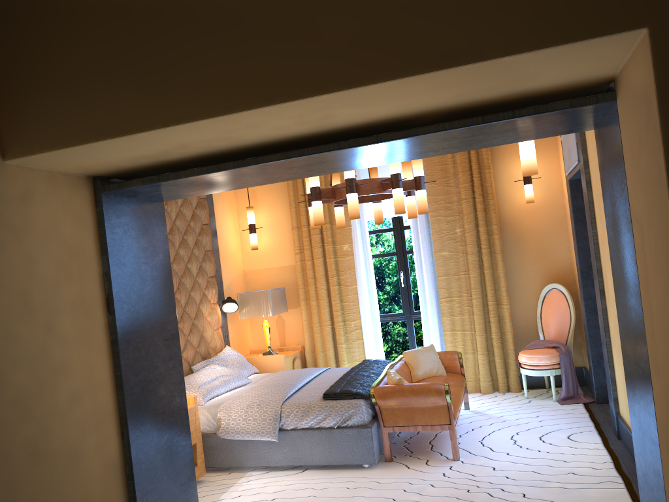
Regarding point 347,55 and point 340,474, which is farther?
point 340,474

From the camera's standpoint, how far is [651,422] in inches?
94.1

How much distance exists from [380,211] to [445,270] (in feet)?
4.94

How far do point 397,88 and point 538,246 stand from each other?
4.79 metres

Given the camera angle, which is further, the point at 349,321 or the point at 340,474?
the point at 349,321

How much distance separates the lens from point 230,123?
2301 millimetres

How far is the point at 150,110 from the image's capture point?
2.26 metres

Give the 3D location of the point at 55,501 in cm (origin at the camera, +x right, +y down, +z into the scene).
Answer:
(-121, 104, 252)

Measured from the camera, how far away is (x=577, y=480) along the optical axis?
12.5 ft

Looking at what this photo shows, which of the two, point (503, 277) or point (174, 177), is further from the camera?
point (503, 277)

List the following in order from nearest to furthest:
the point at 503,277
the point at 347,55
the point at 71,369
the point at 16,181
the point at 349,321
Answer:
1. the point at 347,55
2. the point at 16,181
3. the point at 71,369
4. the point at 503,277
5. the point at 349,321

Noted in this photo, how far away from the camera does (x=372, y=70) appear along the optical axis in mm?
2016

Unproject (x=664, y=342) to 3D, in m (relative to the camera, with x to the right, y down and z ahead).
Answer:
(1.16, 0.28, 2.04)

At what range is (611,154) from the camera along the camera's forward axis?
253 centimetres

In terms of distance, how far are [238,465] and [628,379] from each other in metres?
3.16

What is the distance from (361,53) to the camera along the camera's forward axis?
2026mm

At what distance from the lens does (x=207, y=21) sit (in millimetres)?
2187

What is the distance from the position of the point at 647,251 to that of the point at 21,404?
254 cm

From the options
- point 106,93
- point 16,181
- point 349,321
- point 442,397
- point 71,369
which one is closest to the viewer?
point 106,93

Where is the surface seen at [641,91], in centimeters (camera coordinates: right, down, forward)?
(103, -57, 194)

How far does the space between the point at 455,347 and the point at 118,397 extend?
4.37 meters

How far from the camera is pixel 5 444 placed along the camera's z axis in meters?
2.31

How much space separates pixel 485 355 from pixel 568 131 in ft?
13.0
